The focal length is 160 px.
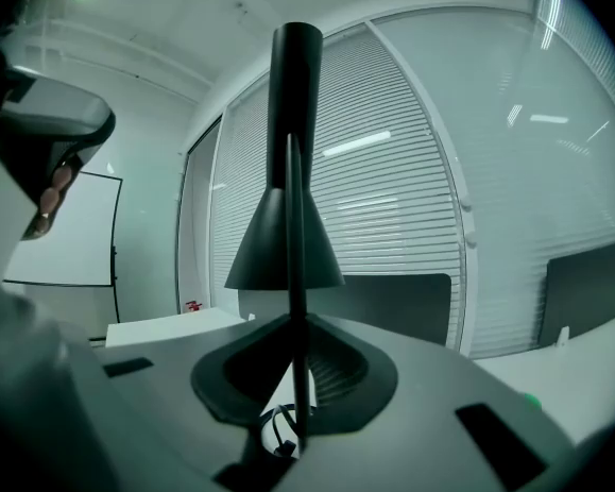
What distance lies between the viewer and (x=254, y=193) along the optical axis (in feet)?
2.415

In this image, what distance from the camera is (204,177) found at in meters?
1.628

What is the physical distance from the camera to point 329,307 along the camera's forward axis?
0.478 metres

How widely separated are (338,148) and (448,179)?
1.232 ft

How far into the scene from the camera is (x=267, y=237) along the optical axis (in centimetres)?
12.7

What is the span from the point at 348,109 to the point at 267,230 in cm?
66.1

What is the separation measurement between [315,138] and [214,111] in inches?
55.13

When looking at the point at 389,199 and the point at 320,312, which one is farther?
the point at 320,312

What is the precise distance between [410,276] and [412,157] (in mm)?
348

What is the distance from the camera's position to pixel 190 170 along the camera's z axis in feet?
5.020

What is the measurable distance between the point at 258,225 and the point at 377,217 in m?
0.413

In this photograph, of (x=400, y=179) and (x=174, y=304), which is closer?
(x=400, y=179)

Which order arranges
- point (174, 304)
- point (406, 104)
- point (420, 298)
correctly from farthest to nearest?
point (174, 304), point (406, 104), point (420, 298)

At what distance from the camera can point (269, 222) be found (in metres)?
0.128

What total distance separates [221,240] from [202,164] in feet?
4.519

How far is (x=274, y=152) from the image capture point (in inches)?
4.77

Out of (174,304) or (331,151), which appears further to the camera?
(174,304)

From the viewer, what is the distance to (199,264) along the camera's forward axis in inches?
68.48

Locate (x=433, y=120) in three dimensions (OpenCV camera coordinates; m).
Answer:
(0.388, -0.377, 0.333)

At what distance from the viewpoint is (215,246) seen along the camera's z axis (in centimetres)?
90.2

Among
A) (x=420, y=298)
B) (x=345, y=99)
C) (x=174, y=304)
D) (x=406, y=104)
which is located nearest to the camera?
(x=420, y=298)

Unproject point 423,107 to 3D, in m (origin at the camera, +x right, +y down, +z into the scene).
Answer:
(0.384, -0.448, 0.353)

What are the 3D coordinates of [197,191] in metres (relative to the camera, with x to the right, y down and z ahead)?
(-1.384, -0.671, 1.705)
